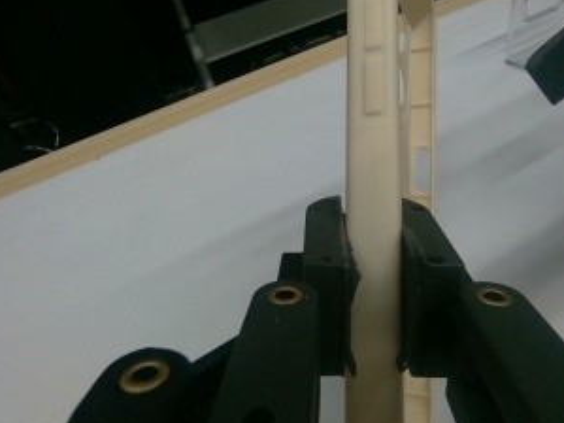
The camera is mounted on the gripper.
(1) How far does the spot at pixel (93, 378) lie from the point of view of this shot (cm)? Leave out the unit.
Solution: 22.5
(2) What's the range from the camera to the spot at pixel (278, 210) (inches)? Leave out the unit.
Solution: 11.1
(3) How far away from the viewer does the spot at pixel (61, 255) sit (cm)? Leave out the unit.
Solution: 30.4
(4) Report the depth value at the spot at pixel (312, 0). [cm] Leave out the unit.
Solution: 163.7
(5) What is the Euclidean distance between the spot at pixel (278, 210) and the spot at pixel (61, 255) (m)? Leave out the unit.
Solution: 0.155
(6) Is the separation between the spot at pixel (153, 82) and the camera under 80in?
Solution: Yes
